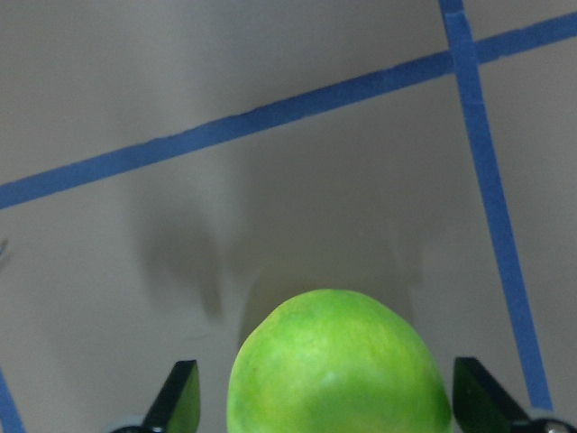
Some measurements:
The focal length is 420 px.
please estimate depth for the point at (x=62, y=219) Roughly 7.1 in.
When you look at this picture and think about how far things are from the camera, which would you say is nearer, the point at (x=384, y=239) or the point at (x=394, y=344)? The point at (x=394, y=344).
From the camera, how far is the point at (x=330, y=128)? Roughly 7.0 in.
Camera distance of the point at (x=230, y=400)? Roughly 6.1 in.
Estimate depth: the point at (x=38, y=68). Roughly 6.7 in.
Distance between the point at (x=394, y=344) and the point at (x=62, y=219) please Roughly 5.7 in.
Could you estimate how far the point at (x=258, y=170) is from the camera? Roughly 7.1 in.
